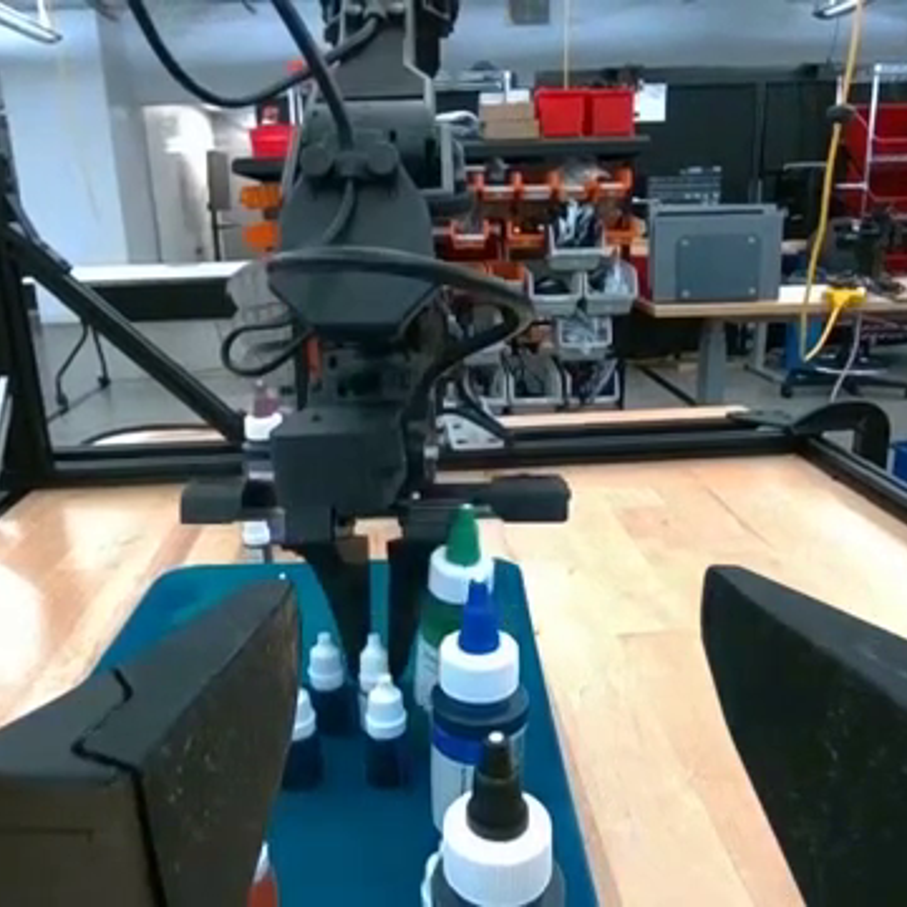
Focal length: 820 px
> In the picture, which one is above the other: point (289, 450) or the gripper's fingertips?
Point (289, 450)
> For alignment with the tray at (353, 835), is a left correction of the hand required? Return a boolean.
True
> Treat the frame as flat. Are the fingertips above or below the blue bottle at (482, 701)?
Above
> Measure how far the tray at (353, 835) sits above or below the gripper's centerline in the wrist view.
Down by 20.8 centimetres
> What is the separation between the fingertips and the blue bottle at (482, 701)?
17.4 centimetres
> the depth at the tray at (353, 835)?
33.5 centimetres
